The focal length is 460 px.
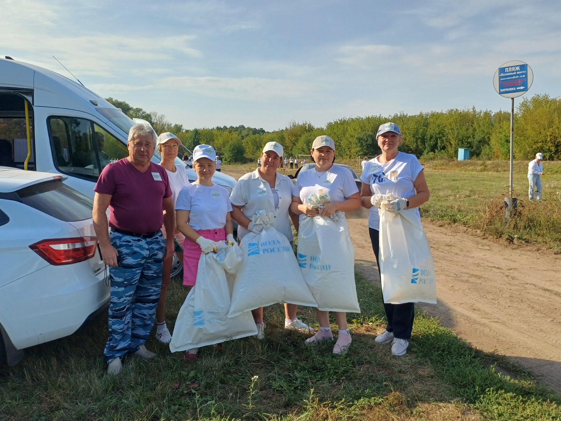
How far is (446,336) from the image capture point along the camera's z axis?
431cm

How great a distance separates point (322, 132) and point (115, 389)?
55.9 metres

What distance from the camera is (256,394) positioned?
337 centimetres

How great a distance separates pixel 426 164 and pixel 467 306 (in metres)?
38.8

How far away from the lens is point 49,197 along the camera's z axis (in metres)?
3.66

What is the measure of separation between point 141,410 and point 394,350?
211 centimetres

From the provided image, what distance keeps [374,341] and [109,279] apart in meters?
2.41

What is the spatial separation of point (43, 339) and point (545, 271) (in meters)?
6.79

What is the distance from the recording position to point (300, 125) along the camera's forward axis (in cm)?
6293

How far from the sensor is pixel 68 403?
10.6 feet

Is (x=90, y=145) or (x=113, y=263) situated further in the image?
(x=90, y=145)

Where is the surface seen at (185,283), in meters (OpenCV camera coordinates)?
(-0.82, 0.63, 4.00)

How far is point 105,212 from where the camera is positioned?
3.48m

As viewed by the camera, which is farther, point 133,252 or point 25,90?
point 25,90

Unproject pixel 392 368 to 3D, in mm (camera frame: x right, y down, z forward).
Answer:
(901, 1269, 3756)

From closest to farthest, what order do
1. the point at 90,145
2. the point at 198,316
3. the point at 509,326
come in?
the point at 198,316 < the point at 509,326 < the point at 90,145

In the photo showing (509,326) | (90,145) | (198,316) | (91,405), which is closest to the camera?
(91,405)

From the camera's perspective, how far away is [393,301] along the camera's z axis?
3.95 meters

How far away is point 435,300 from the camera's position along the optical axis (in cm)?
395

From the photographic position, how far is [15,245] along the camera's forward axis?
3253mm

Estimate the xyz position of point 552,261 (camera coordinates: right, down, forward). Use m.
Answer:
(4.45, 0.84, 7.55)

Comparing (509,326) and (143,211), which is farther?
(509,326)

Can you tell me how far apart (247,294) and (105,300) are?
45.2 inches
